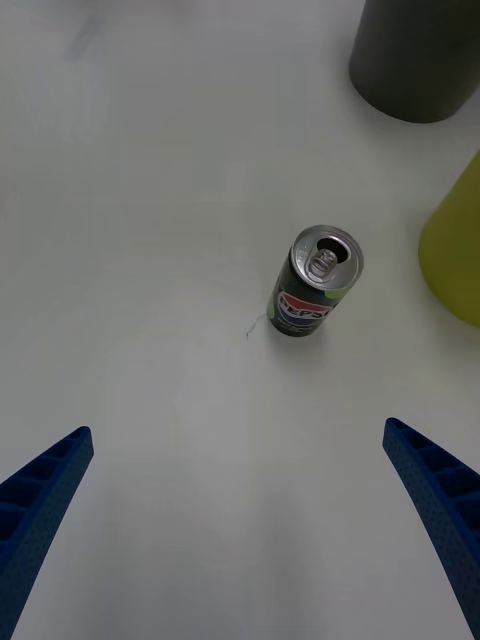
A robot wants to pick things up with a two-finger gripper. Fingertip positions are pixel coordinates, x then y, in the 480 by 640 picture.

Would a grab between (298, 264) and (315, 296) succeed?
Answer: No

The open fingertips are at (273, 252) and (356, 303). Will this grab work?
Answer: Yes

